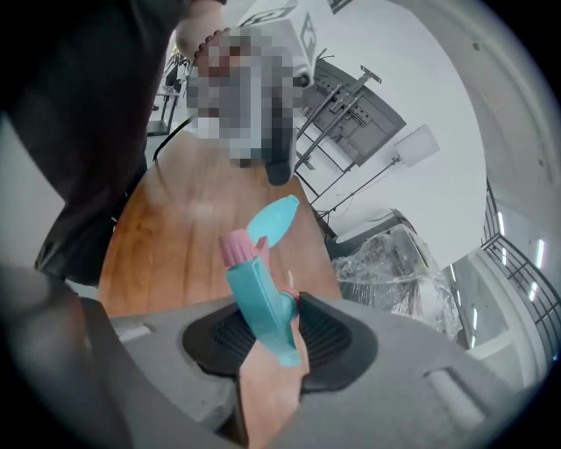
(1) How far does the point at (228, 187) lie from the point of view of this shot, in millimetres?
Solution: About 369 mm.
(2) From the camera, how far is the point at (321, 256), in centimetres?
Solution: I'd say 43.2 cm.
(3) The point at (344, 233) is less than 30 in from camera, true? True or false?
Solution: false
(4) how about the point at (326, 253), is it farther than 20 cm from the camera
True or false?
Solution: true
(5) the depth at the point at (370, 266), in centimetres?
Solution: Maybe 47.8 cm.
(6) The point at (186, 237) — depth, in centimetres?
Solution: Approximately 23.0 cm.
